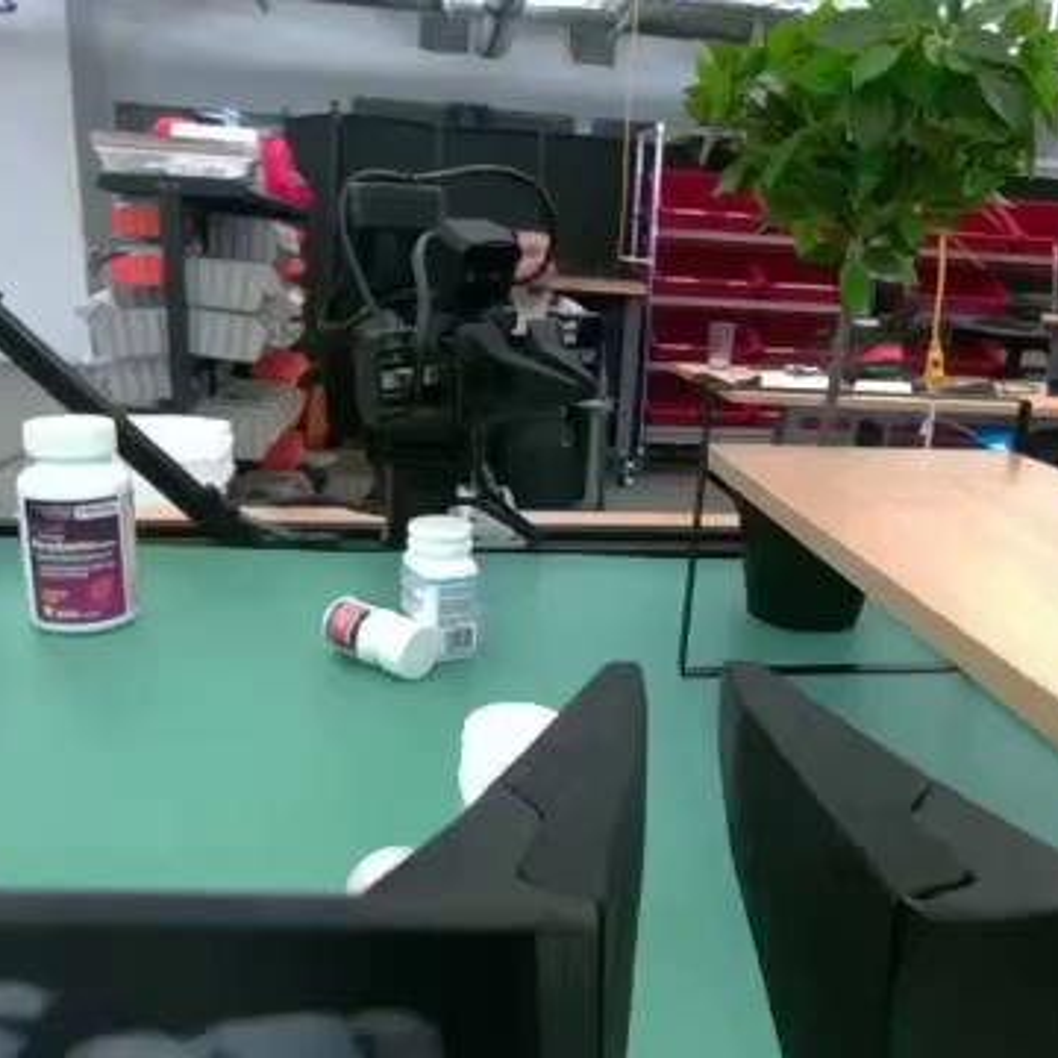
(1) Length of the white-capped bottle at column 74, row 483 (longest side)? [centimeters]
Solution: About 13.0 cm.
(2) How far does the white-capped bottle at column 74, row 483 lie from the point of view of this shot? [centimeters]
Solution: Maybe 55.7 cm.
